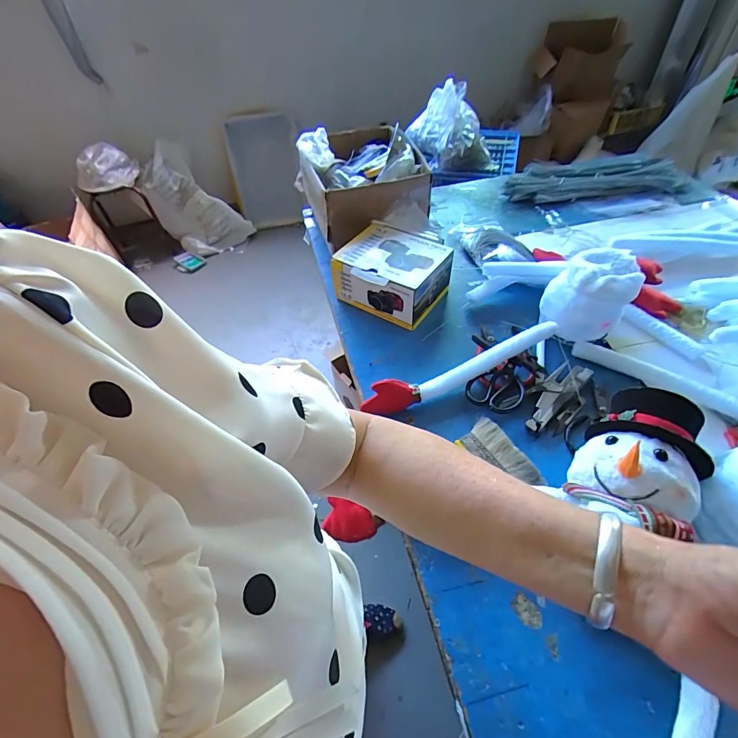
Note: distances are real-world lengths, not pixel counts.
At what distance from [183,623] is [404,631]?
1.189 meters

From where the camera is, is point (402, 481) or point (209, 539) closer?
point (209, 539)

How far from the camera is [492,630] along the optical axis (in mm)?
514

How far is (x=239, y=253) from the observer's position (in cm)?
264.5

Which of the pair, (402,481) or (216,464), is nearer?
(216,464)

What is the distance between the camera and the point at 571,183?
1219mm

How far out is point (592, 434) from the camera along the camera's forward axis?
0.588 metres

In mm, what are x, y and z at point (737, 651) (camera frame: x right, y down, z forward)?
(157, 121, 170)

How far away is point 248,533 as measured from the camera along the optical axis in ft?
0.668

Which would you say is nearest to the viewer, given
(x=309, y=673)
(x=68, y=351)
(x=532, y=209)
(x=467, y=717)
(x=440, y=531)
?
(x=68, y=351)

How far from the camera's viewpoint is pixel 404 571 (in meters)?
1.239

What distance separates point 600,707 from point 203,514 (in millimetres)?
548

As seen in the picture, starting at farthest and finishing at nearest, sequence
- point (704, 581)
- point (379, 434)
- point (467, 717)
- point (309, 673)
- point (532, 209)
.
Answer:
point (532, 209) → point (467, 717) → point (379, 434) → point (309, 673) → point (704, 581)

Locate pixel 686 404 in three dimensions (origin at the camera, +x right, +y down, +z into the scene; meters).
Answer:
(0.462, 0.052, 0.577)

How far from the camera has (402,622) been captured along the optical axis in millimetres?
1155

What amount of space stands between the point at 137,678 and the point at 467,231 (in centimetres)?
113.8

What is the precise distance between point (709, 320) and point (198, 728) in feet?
3.520

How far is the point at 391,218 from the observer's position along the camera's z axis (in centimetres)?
100.0

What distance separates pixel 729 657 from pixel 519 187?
1298 millimetres

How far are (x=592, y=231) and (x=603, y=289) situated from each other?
1.668 ft

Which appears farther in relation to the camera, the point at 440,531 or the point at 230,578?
the point at 440,531

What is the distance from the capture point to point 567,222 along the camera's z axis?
1126 mm

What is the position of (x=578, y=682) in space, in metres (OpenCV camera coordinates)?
(0.252, 0.379, 0.479)
